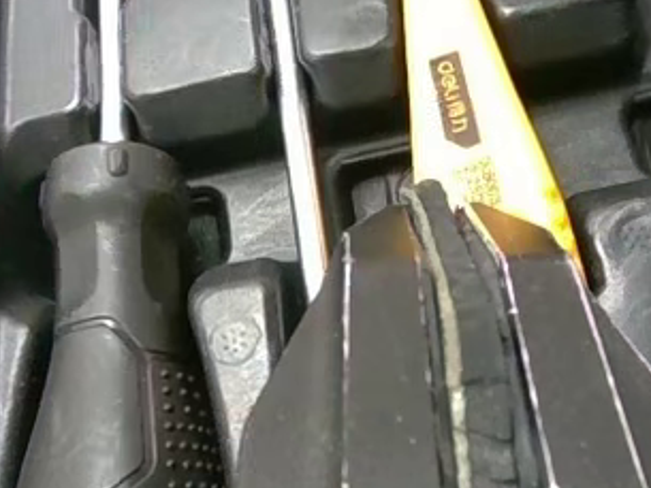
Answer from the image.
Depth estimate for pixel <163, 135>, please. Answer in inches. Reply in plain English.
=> About 5.2 inches.
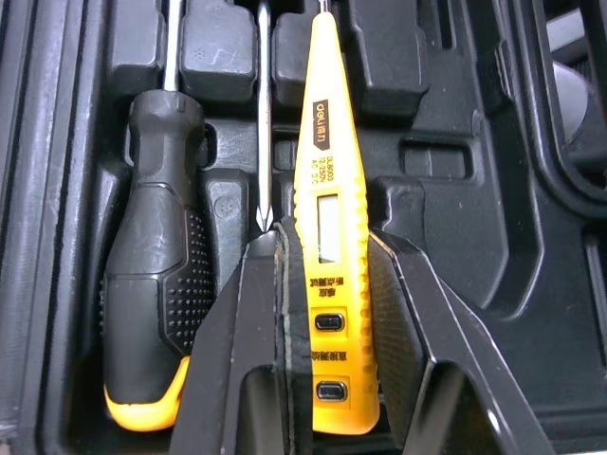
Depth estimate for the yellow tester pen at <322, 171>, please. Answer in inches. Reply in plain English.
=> About 3.9 inches.
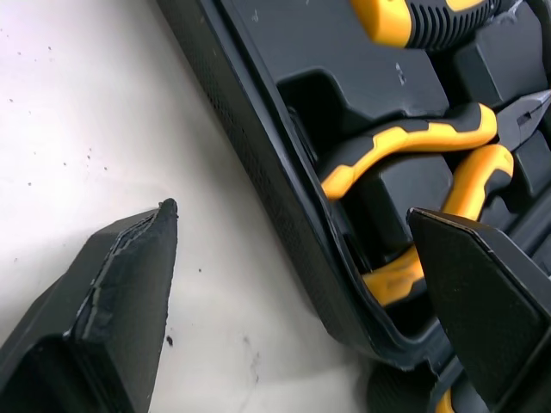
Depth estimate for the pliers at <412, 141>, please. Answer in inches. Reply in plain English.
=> About 4.5 inches.
